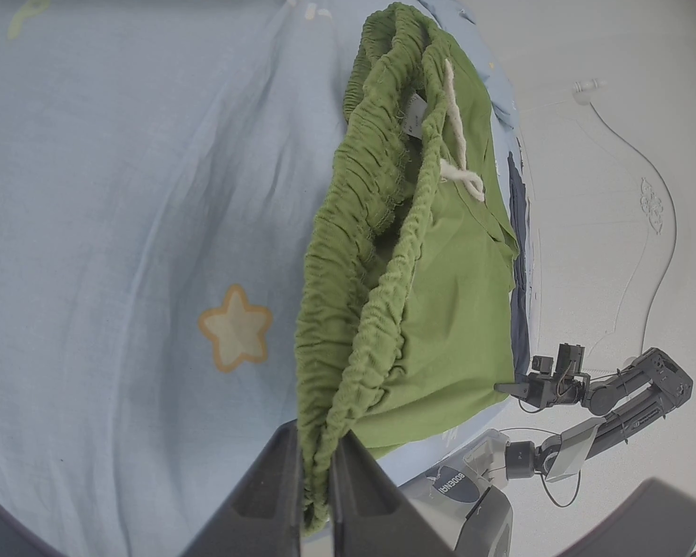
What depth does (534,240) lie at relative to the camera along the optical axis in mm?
890

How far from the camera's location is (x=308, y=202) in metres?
0.132

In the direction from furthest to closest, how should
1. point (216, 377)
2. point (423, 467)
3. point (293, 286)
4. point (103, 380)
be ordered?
1. point (423, 467)
2. point (293, 286)
3. point (216, 377)
4. point (103, 380)

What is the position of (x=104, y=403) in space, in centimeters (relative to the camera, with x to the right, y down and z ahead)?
(-8.9, 4.6, 5.6)

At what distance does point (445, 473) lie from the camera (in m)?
0.256

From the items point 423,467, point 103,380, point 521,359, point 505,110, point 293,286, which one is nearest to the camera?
point 103,380

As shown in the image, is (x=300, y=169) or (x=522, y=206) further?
(x=522, y=206)

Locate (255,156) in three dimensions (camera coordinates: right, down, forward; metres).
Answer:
(-0.044, -0.062, 0.110)

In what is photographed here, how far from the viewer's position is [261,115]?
11.2 cm

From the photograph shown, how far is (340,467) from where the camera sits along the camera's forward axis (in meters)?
0.060

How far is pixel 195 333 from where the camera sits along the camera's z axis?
0.086 m

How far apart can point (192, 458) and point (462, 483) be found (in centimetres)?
33.0

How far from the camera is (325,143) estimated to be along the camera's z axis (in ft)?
0.468

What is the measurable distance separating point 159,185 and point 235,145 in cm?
4.2

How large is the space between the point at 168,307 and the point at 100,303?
0.087 ft

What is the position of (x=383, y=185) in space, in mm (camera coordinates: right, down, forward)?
(20, -52, 133)

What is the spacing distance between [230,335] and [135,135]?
9.6 centimetres

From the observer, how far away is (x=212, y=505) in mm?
77

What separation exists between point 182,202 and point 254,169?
39 mm

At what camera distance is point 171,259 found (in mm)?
81

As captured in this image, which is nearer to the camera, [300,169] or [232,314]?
[232,314]

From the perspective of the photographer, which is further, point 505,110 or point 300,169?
point 505,110

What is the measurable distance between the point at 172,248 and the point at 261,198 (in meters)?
0.049
